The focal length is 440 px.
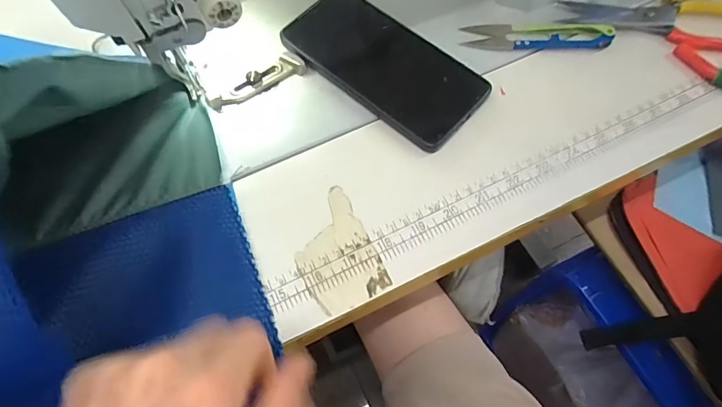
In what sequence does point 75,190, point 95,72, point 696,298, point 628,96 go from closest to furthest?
point 95,72 < point 75,190 < point 628,96 < point 696,298

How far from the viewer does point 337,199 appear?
313mm

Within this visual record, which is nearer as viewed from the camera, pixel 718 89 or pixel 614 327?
pixel 718 89

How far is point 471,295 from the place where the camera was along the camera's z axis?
493 millimetres

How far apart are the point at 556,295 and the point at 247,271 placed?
638 millimetres

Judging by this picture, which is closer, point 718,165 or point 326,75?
point 326,75

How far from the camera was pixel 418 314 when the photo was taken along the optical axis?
17.25 inches

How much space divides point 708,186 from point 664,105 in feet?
0.931

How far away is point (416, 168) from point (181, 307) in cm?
18.3

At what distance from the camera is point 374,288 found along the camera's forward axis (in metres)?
0.288

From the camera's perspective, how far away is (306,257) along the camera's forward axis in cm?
29.7

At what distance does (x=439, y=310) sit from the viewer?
1.507 feet

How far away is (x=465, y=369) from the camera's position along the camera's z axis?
408 mm

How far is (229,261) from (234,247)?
0.010 m

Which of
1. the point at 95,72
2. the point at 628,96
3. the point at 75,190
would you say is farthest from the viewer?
the point at 628,96

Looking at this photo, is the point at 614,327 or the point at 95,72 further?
the point at 614,327

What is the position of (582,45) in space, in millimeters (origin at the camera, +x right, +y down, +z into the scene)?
(177, -126, 353)

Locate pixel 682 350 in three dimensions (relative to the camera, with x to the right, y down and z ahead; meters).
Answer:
(0.351, 0.160, 0.485)

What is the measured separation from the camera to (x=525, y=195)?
1.003 ft

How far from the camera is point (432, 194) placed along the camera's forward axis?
315mm

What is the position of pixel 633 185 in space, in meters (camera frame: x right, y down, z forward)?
(0.330, -0.022, 0.537)

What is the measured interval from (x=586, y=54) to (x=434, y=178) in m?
0.165

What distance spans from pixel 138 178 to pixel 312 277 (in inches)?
5.62
